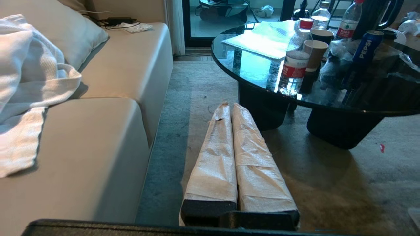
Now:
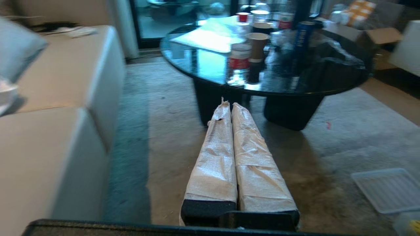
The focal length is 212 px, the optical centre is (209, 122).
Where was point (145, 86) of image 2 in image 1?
[189, 83]
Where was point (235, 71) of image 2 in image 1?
[288, 80]
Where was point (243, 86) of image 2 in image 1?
[295, 95]
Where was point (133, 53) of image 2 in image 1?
[180, 51]
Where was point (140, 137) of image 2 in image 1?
[179, 133]
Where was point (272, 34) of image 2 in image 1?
[331, 42]
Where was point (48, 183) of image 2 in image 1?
[101, 168]
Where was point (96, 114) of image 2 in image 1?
[145, 107]
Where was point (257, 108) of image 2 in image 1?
[300, 118]
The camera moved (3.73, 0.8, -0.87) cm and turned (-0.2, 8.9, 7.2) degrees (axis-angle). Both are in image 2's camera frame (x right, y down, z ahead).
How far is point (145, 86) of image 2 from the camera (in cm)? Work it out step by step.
In image 1: (189, 83)
Lens distortion: small
Without the rotation = (189, 83) rotated by (0.2, -8.9, -7.2) degrees = (150, 86)
Shift in x = 150 − 145 = 5 px, too small to triangulate
Estimated depth ≈ 154.0 cm
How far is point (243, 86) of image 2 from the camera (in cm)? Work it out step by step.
In image 1: (295, 95)
Lens distortion: small
Without the rotation = (295, 95) rotated by (0.2, -8.9, -7.2) degrees = (255, 87)
Shift in x = 255 − 243 = 12 px
Pixels from centre = 255 − 209 = 46 px
Depth = (focal length × move right − pixels from centre × move ahead) / shift = (212 × 3.73 − 46 × (-0.87)) / 12 = (790.76 − (-40.02)) / 12 = 830.78 / 12 = 69.2 cm
